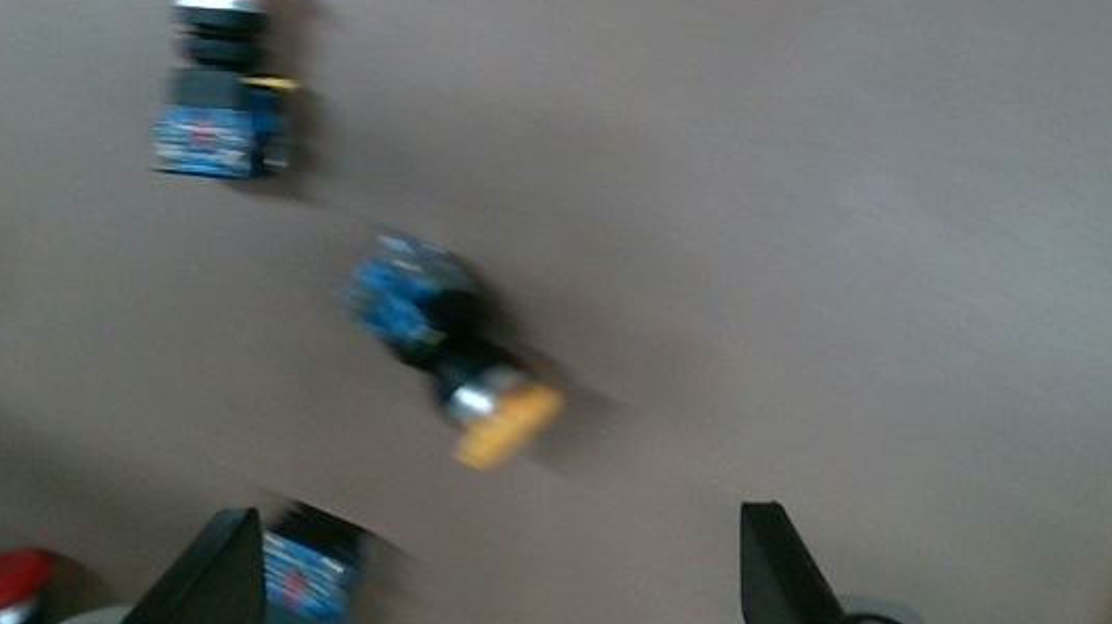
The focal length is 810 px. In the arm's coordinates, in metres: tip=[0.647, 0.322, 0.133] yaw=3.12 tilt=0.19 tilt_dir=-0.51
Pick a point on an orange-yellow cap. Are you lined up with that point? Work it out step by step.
Orange-yellow cap: pixel (524, 409)
Spot straight below the gripper: (585, 375)
Gap right in the picture ≈ -0.015 m
Gap up in the picture ≈ -0.003 m
Picture right, in the arm's axes = (cos(yaw), sin(yaw)) = (cos(3.12), sin(3.12)) = (-1.000, 0.022)
Picture up, in the arm's axes = (-sin(yaw), cos(yaw)) = (-0.022, -1.000)
Move = gap right × picture right + gap up × picture up = -0.015 × (-1.000, 0.022) + (-0.003) × (-0.022, -1.000) = (0.015, 0.003) m
Target = tip + move = (0.647, 0.322) + (0.015, 0.003) = (0.662, 0.325) m
Length of the move = √(0.015² + 0.003²) = 0.015 m
Lined up (within 0.02 m)? 0.015 < 0.02, so yes
